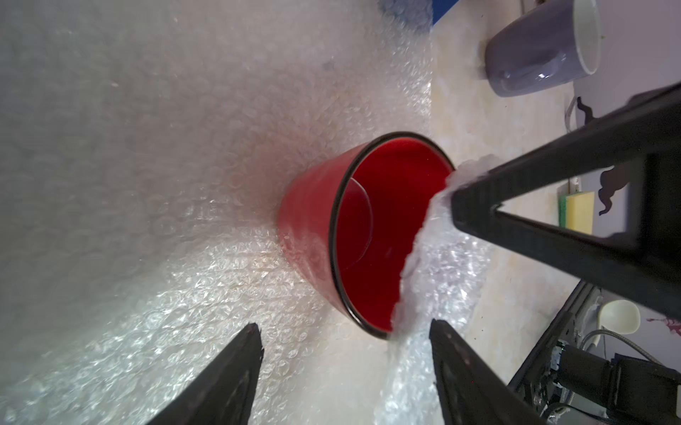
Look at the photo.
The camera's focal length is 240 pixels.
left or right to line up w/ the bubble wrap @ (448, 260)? right
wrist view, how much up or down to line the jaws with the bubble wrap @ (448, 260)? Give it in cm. 2.2 cm up
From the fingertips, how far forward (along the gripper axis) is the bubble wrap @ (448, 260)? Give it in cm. 2.0 cm
